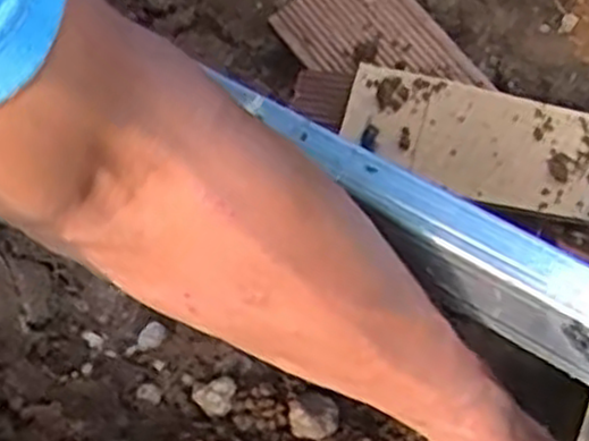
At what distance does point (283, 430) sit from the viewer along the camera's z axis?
444mm

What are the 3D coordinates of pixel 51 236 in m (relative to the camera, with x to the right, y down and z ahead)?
(-0.081, 0.006, 0.295)

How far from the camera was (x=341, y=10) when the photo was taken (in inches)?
22.80

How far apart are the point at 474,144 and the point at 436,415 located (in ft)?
0.579

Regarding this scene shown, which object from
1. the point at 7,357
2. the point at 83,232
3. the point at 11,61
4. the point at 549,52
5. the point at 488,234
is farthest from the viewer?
the point at 549,52

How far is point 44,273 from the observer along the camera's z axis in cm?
53.2

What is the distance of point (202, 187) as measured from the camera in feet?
0.956

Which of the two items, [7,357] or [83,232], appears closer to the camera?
[83,232]

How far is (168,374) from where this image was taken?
18.99 inches

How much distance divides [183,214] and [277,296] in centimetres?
5.1

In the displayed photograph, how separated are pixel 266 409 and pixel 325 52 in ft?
0.802

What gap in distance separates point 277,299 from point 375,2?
301 mm

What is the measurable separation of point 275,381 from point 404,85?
19.1cm

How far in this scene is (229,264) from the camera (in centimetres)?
31.1

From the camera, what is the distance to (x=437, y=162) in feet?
1.623

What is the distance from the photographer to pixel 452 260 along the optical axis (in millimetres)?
387

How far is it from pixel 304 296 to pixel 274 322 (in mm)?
16

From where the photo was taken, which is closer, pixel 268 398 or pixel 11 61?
pixel 11 61

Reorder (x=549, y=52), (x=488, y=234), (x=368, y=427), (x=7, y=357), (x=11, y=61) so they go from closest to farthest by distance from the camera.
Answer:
(x=11, y=61) → (x=488, y=234) → (x=368, y=427) → (x=7, y=357) → (x=549, y=52)

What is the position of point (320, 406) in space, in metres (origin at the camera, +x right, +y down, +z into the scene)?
(0.014, 0.098, 0.440)

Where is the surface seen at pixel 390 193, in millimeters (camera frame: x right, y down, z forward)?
(46, -13, 399)

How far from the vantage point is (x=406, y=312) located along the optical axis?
1.175 ft

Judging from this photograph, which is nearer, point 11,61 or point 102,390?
point 11,61
